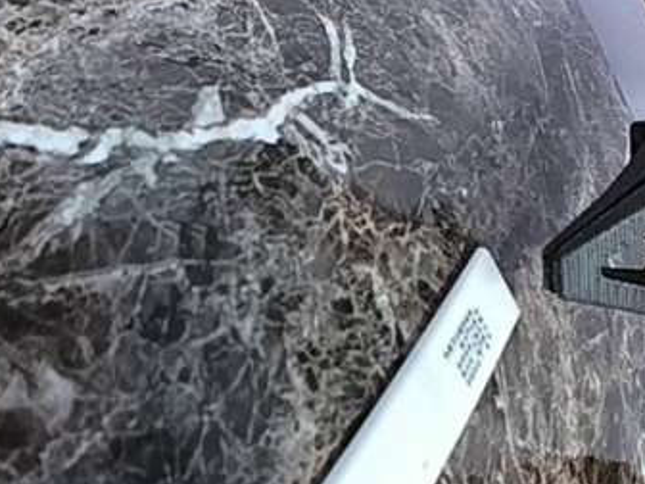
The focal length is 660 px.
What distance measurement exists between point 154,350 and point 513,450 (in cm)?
13.7

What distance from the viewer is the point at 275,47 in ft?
0.57

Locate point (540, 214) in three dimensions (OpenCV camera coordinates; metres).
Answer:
(0.095, -0.013, 0.277)

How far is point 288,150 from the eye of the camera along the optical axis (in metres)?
0.16

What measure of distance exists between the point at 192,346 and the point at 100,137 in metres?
0.04

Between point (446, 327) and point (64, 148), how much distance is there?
0.12 metres

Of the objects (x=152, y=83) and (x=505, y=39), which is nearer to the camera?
(x=152, y=83)

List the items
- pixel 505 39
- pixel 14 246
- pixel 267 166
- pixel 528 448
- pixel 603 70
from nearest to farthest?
pixel 14 246 < pixel 267 166 < pixel 528 448 < pixel 505 39 < pixel 603 70

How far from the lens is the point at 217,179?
0.471ft

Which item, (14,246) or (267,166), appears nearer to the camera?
(14,246)

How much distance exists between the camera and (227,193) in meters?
0.14

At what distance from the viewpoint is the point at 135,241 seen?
12.3 cm

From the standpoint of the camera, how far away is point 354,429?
0.15 metres

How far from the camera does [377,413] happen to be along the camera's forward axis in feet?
0.52

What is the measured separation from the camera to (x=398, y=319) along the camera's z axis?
0.582ft

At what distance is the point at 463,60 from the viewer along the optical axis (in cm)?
26.6

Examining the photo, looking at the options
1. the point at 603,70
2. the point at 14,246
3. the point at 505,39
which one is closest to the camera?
the point at 14,246

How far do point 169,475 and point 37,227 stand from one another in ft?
0.17

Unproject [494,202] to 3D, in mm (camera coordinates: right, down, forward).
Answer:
(65, -15, 243)

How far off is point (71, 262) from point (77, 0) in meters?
0.06

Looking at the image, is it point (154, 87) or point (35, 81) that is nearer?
point (35, 81)

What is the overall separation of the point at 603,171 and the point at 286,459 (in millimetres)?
314

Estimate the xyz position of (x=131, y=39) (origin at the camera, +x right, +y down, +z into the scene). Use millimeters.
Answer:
(-41, -46, 138)
